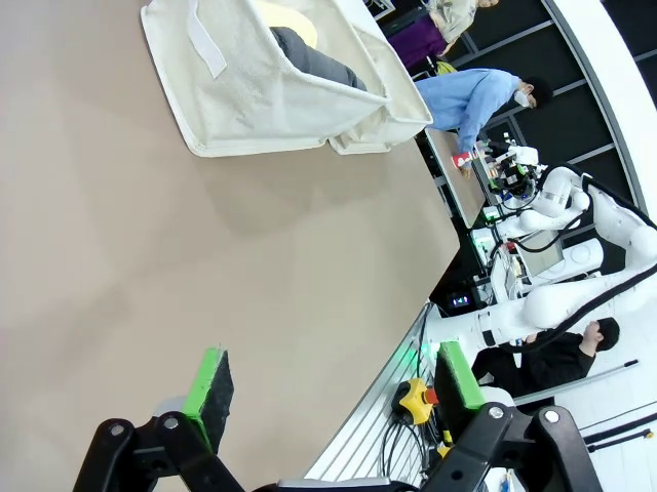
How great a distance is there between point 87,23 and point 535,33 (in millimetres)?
4727

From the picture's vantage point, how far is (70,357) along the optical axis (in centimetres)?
19.3

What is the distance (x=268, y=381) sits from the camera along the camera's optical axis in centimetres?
32.6

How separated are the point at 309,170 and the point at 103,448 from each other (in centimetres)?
47.4

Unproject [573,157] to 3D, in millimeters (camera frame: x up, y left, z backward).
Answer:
(1112, -2873, -3600)

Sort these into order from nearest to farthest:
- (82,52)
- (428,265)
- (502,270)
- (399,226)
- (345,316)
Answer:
(82,52) < (345,316) < (399,226) < (428,265) < (502,270)

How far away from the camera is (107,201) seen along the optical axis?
0.832 feet

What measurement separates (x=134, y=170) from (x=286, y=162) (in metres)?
0.23

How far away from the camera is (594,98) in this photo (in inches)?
127.23

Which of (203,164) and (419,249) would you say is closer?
(203,164)

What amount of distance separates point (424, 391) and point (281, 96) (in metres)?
0.68

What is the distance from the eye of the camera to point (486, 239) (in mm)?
1988

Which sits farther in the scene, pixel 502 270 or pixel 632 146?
pixel 632 146

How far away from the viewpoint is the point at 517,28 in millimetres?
3440

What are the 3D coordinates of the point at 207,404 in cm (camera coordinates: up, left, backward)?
(-4.8, 3.7, -10.5)

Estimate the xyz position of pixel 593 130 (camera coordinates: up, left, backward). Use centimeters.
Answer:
(140.7, -307.6, -336.4)

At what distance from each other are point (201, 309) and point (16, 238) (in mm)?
161

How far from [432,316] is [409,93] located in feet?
2.08

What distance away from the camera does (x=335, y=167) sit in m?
0.59

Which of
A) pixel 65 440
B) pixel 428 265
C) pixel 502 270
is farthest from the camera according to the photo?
pixel 502 270

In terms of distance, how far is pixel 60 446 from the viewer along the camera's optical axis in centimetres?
16.2

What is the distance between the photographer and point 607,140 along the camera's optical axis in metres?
3.30

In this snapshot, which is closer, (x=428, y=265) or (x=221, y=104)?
(x=221, y=104)
